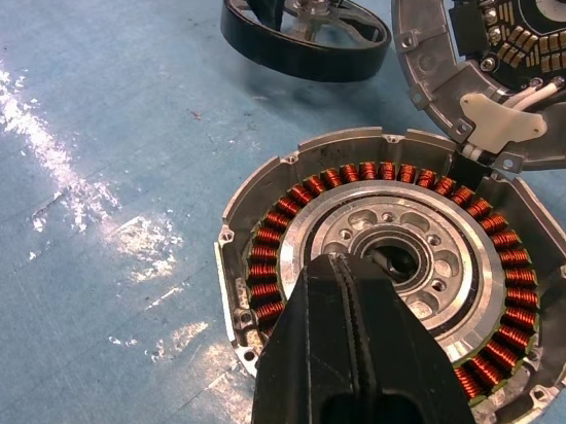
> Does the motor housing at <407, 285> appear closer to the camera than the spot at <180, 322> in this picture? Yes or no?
yes
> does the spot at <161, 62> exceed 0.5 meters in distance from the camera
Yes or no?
no
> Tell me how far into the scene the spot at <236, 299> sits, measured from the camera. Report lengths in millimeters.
111 millimeters or so.
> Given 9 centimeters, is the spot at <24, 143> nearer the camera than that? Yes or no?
no
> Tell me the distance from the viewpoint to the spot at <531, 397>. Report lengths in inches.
I'd estimate 3.6 inches.
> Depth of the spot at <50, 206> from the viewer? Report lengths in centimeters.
Approximately 16.8 centimeters.
